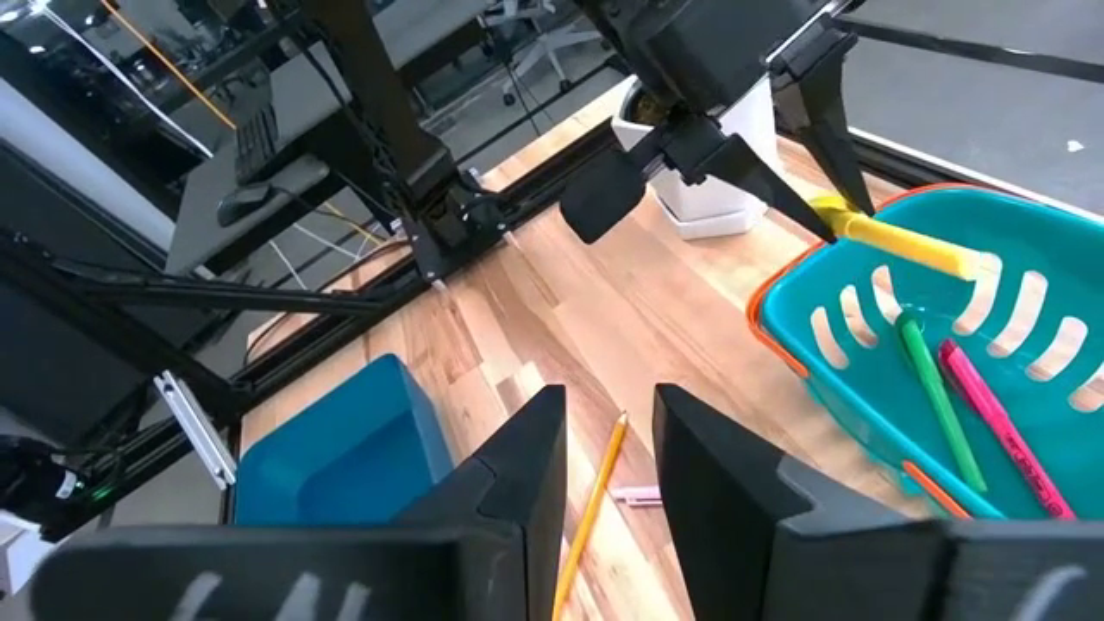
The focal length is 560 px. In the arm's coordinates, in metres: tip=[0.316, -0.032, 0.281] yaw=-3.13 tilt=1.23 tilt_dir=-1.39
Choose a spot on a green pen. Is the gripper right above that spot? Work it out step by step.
Green pen: pixel (934, 397)
Where the gripper would land: below the image
Gap right in the image ≈ 0.123 m
Gap up in the image ≈ 0.161 m
Image right, in the arm's axes = (cos(yaw), sin(yaw)) = (cos(-3.13), sin(-3.13)) = (-1.000, -0.012)
Image up, in the arm's axes = (-sin(yaw), cos(yaw)) = (0.012, -1.000)
Move = gap right × image right + gap up × image up = 0.123 × (-1.000, -0.012) + 0.161 × (0.012, -1.000) = (-0.121, -0.162) m
Goal = tip + move = (0.316, -0.032) + (-0.121, -0.162) = (0.195, -0.194) m
Distance to move = √((-0.121)² + (-0.162)²) = 0.202 m
Lined up (within 0.02 m)? 0.202 ≥ 0.02, so no
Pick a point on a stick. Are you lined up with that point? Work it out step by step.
Stick: pixel (897, 242)
Where the gripper would land: below the image
Gap right in the image ≈ 0.102 m
Gap up in the image ≈ 0.138 m
Image right, in the arm's axes = (cos(yaw), sin(yaw)) = (cos(-3.13), sin(-3.13)) = (-1.000, -0.012)
Image up, in the arm's axes = (-sin(yaw), cos(yaw)) = (0.012, -1.000)
Move = gap right × image right + gap up × image up = 0.102 × (-1.000, -0.012) + 0.138 × (0.012, -1.000) = (-0.100, -0.139) m
Goal = tip + move = (0.316, -0.032) + (-0.100, -0.139) = (0.216, -0.171) m
Distance to move = √((-0.100)² + (-0.139)²) = 0.171 m
Lined up (within 0.02 m)? 0.171 ≥ 0.02, so no
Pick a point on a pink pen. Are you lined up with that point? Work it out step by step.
Pink pen: pixel (992, 414)
Where the gripper would land: below the image
Gap right in the image ≈ 0.147 m
Gap up in the image ≈ 0.139 m
Image right, in the arm's axes = (cos(yaw), sin(yaw)) = (cos(-3.13), sin(-3.13)) = (-1.000, -0.012)
Image up, in the arm's axes = (-sin(yaw), cos(yaw)) = (0.012, -1.000)
Move = gap right × image right + gap up × image up = 0.147 × (-1.000, -0.012) + 0.139 × (0.012, -1.000) = (-0.145, -0.141) m
Goal = tip + move = (0.316, -0.032) + (-0.145, -0.141) = (0.171, -0.173) m
Distance to move = √((-0.145)² + (-0.141)²) = 0.202 m
Lined up (within 0.02 m)? 0.202 ≥ 0.02, so no
